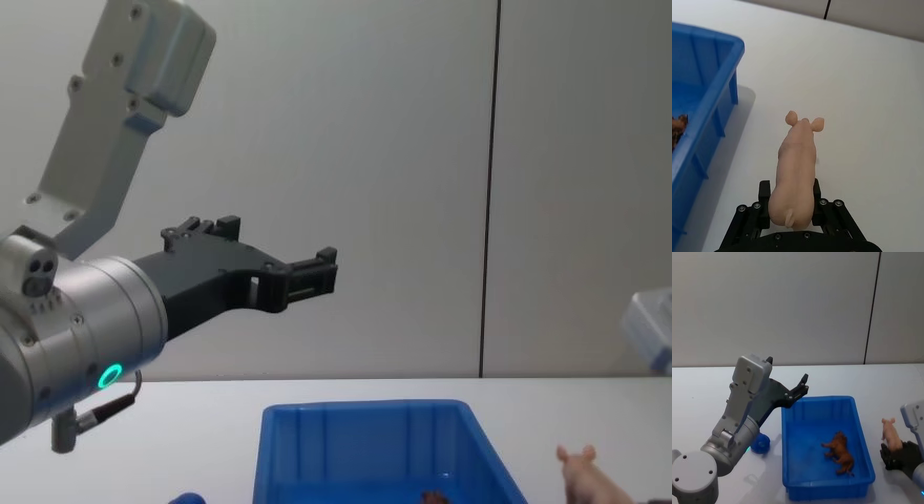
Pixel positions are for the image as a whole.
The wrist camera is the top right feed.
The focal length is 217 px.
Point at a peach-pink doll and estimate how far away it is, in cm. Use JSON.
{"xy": [794, 170], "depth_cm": 14.9}
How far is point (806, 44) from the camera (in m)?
0.342
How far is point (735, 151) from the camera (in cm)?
21.9
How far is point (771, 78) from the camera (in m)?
0.288
